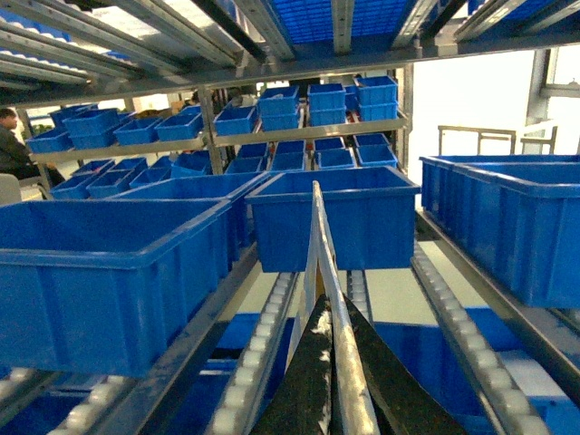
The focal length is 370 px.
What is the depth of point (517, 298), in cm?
52.1
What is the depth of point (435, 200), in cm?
91.0
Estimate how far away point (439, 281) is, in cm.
68.8
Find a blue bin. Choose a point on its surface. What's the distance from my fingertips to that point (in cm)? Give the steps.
Where the fingertips would meet: pixel (333, 306), depth ~ 10.0 cm
Blue bin: pixel (385, 231), depth ~ 73.8 cm
Forward = object depth - fingertip depth = 73.8 - 10.0 = 63.8 cm
Right of the fingertips ~ 16.0 cm
Down from the fingertips ~ -0.8 cm
Distance = sqrt(forward**2 + right**2 + down**2) = sqrt(63.8**2 + 16.0**2 + (-0.8)**2) = 65.8 cm
